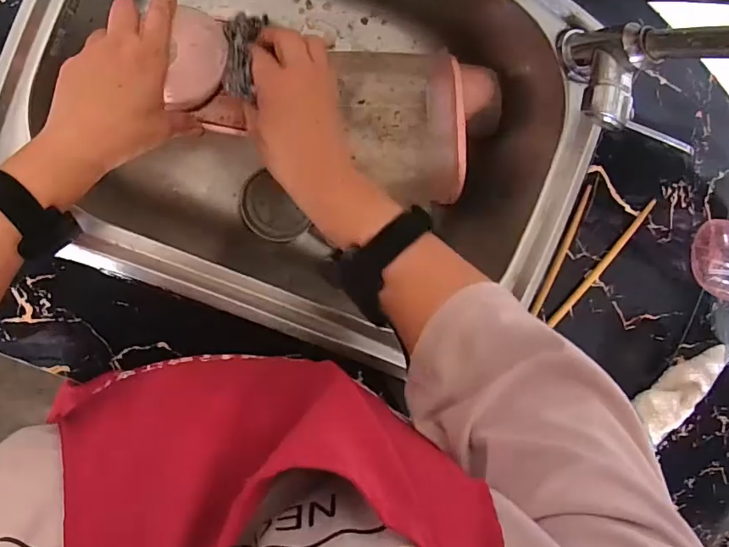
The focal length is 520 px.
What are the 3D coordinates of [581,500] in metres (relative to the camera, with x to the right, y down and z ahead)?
(0.102, 0.093, 0.202)

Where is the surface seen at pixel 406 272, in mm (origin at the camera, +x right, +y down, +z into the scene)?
(28, -1, 341)

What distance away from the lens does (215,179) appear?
1.849ft

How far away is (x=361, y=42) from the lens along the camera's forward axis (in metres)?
0.572

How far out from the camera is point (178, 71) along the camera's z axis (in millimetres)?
344

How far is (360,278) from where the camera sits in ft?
1.320

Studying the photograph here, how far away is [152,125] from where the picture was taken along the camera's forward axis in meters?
0.322

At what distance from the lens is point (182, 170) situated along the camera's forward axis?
551 millimetres

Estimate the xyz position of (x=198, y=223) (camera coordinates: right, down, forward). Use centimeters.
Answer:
(-17.6, -5.7, 54.4)

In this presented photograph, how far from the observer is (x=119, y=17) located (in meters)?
0.310

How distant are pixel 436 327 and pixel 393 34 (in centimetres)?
40.8

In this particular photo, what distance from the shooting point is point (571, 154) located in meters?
0.463

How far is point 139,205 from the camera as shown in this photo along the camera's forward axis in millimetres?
516
